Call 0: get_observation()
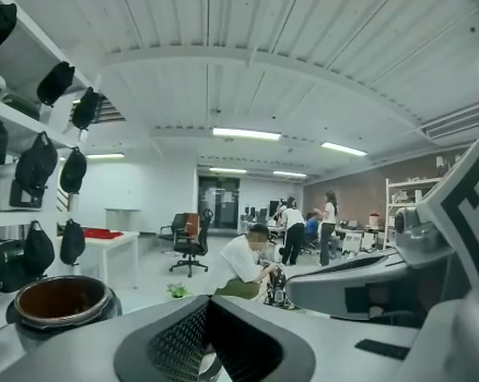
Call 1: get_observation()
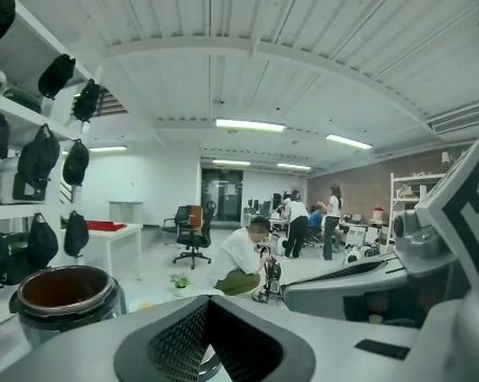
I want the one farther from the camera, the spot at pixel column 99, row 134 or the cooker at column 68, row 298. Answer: spot at pixel column 99, row 134
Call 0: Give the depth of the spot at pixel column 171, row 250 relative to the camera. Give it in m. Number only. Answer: 3.68
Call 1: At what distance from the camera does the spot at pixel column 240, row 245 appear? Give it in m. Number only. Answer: 1.50
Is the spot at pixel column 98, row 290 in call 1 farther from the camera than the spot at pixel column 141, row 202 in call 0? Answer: No.
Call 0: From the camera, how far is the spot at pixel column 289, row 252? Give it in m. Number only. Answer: 3.49
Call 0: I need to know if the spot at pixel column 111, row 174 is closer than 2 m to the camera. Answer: No.
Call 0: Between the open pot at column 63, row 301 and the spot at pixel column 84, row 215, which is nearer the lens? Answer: open pot at column 63, row 301
